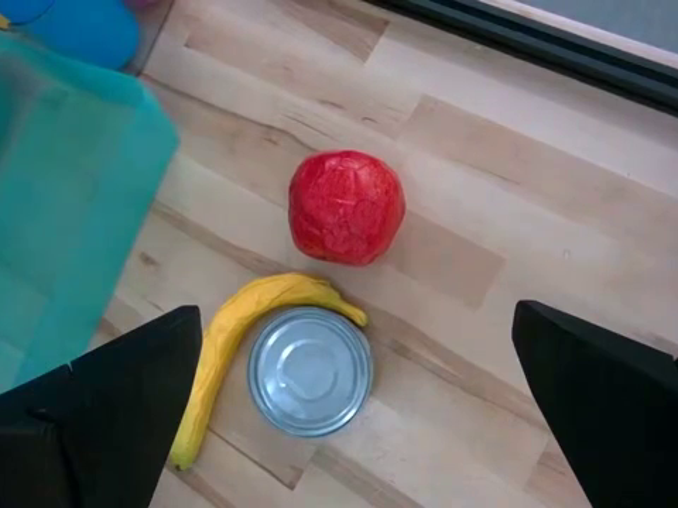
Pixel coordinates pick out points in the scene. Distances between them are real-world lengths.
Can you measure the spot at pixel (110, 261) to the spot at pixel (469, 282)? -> Around 28.2 cm
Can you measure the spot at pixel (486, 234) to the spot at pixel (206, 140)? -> Around 24.0 cm
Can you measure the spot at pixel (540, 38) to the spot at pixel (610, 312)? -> Around 19.8 cm
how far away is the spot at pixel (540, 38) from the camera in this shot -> Around 33.4 cm
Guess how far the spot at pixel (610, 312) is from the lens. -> Around 30.7 cm
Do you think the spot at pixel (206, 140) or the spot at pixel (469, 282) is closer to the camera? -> The spot at pixel (469, 282)
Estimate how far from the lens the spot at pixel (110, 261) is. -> Around 36.9 cm
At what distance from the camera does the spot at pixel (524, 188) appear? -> Around 33.1 cm
